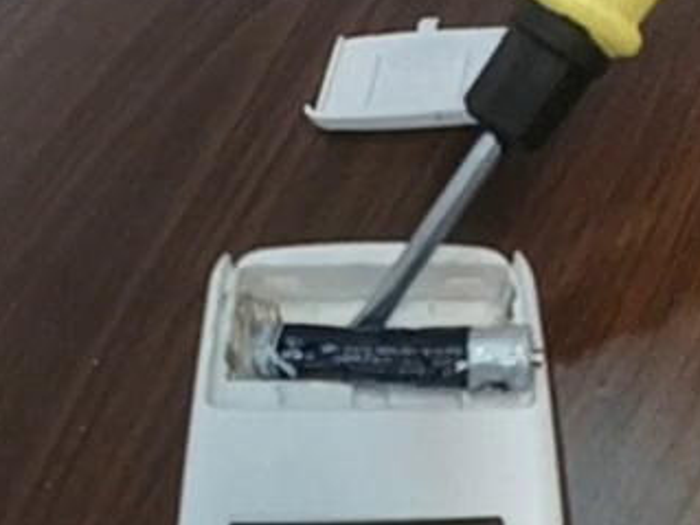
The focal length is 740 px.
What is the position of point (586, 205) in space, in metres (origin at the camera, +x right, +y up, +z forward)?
(0.049, 0.013, 0.148)

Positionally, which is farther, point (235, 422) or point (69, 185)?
point (69, 185)

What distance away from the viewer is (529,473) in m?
0.095

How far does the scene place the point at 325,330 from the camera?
11.1cm

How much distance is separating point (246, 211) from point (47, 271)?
6.2cm

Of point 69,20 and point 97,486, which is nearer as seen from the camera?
point 97,486

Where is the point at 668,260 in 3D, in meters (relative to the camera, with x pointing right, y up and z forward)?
(0.062, 0.002, 0.135)

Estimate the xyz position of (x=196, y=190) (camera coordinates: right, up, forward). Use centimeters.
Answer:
(-3.9, 1.9, 18.8)

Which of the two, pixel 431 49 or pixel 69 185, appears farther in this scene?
pixel 69 185

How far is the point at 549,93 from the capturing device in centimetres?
9.4

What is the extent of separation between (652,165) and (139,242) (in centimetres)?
12.5

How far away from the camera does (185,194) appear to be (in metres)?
0.189

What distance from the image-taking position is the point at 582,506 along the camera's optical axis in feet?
0.385

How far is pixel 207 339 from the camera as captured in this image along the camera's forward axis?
113 millimetres

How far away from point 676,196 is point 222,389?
0.099 m

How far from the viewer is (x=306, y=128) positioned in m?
0.186

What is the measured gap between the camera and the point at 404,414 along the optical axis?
102 millimetres

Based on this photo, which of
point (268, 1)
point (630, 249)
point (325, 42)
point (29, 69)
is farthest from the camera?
point (29, 69)

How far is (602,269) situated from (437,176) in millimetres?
44

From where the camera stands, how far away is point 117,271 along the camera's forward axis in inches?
7.18

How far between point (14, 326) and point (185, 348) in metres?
0.060

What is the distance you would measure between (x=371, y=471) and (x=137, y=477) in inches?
2.89

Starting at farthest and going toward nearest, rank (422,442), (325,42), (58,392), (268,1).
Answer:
1. (268,1)
2. (325,42)
3. (58,392)
4. (422,442)
